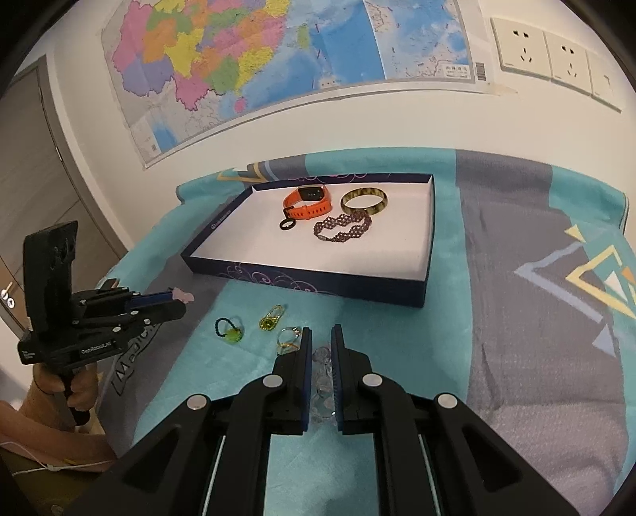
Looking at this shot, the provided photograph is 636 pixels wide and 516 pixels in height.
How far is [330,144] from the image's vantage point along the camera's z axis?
1.233 ft

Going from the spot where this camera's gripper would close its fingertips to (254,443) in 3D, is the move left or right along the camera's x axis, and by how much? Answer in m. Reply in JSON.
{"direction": "left", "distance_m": 0.017}

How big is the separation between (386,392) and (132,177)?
106.2 cm

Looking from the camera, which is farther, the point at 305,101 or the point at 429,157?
the point at 305,101

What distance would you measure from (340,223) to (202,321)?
0.192 meters

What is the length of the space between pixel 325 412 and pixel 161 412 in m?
0.156

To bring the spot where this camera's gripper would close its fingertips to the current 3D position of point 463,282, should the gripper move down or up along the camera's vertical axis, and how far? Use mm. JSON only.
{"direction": "up", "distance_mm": 30}

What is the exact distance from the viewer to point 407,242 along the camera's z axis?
0.236 metres

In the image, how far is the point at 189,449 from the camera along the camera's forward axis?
0.043 m

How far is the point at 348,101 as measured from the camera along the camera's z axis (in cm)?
30.9

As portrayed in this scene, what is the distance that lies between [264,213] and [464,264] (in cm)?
28.6

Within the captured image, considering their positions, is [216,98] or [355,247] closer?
[355,247]

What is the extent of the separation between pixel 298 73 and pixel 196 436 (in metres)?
0.444

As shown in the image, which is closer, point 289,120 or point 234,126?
point 289,120

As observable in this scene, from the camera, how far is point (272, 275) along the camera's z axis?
22.7cm

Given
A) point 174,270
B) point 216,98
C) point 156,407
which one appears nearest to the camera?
point 156,407

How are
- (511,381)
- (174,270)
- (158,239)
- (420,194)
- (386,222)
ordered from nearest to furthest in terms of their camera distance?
(511,381), (386,222), (420,194), (174,270), (158,239)

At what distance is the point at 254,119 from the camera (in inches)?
15.33

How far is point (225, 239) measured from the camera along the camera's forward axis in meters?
0.329

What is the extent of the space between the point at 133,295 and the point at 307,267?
18.2 cm

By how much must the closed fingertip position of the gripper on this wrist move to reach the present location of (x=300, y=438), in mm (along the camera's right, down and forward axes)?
(-14, 72, 5)

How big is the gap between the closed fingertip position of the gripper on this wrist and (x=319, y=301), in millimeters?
86

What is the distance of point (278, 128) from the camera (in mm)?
387

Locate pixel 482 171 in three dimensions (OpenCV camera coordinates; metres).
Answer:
(0.241, -0.153, 0.277)

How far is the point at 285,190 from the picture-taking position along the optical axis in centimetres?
37.3

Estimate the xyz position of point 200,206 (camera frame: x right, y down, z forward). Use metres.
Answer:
(-0.278, -0.159, 0.504)

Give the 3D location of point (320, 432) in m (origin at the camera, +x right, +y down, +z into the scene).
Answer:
(0.001, 0.103, 0.134)
